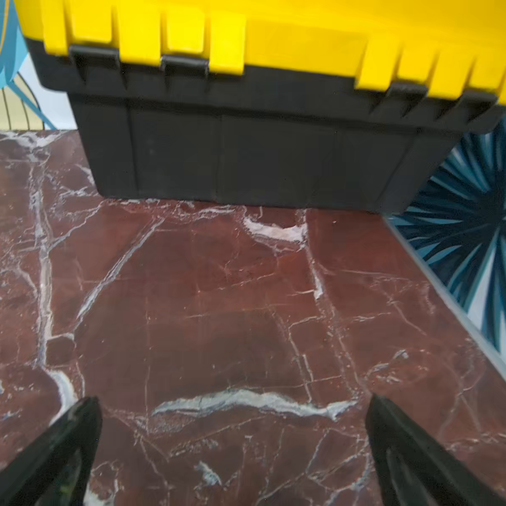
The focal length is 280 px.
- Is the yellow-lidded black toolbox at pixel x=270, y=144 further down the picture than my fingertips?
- no
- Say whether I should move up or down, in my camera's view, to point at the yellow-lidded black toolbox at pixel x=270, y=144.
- up
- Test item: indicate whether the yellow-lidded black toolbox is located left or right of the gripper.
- right
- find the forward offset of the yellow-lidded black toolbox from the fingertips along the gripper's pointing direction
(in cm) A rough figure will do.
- 19cm
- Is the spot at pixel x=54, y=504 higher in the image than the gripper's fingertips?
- no
